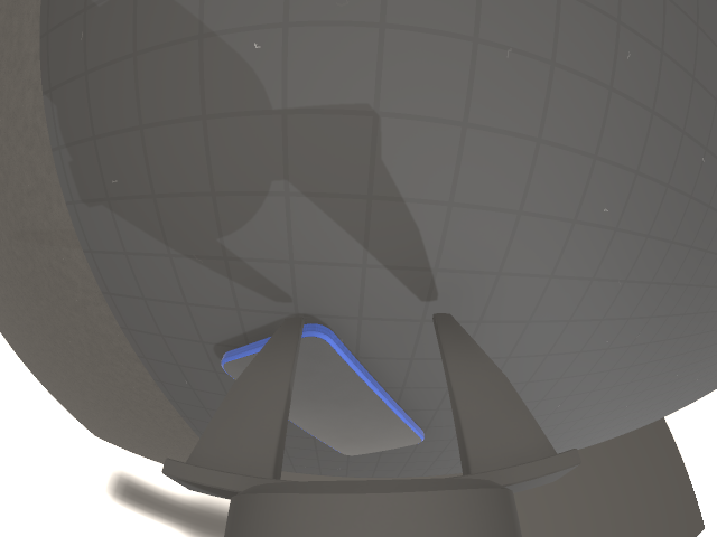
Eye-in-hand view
1. How far the fingers are from the spot at (250, 30)?
[1] 207 millimeters
[2] 44 millimeters
[3] 124 millimeters
[4] 74 millimeters
[3] 124 millimeters
2. how far is the phone off the gripper centerline, left or right? A rough figure will do.
18 millimeters to the left
3. left shift needed to align gripper with the spot at (309, 464)?
[1] No
[2] Yes
[2] Yes
4. whats the distance to the spot at (338, 157) from the gripper fingers
[1] 71 millimeters
[2] 141 millimeters
[1] 71 millimeters
5. how far ahead along the gripper direction is the spot at (309, 464)
A rough figure will do.
7 millimeters
